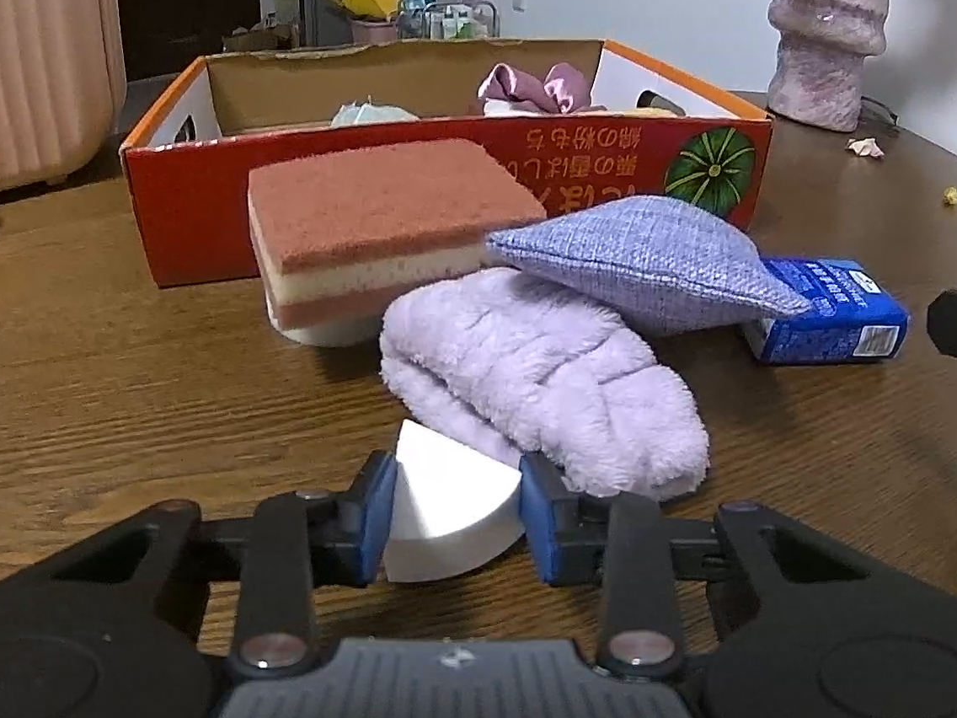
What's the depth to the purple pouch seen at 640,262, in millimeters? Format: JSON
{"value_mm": 167}
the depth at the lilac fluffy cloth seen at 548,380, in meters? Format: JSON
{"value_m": 0.169}
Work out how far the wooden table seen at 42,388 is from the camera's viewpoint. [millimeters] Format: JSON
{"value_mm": 213}
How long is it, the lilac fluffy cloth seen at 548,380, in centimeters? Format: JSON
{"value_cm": 10.4}
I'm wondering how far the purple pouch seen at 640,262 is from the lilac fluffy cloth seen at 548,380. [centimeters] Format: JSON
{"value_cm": 4.1}
